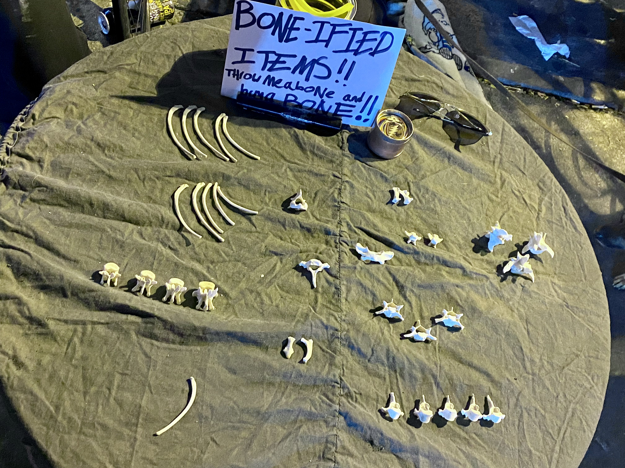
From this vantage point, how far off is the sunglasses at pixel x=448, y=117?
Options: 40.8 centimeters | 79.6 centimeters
79.6 centimeters
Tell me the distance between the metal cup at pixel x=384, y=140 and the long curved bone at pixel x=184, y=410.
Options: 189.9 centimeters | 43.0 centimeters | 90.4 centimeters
43.0 centimeters
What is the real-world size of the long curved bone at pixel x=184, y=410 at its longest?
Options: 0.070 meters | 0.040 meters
0.070 meters
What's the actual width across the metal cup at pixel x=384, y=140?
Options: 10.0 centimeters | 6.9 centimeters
6.9 centimeters
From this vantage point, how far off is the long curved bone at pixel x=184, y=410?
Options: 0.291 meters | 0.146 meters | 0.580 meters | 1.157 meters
0.580 meters
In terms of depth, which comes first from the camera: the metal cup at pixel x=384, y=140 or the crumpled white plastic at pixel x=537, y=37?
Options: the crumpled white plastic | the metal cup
the metal cup
